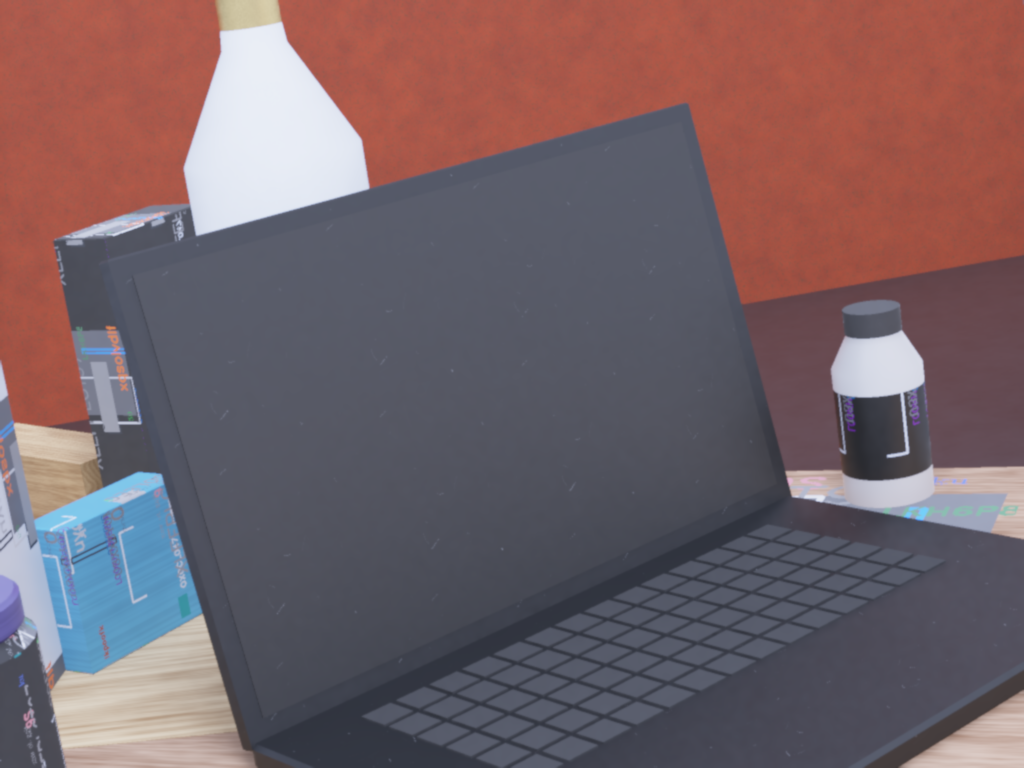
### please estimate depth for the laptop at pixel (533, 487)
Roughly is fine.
98 centimeters

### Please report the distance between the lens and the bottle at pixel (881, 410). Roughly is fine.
107 centimeters

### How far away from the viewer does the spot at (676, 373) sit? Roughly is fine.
104 centimeters

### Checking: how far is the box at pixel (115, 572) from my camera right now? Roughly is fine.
102 centimeters

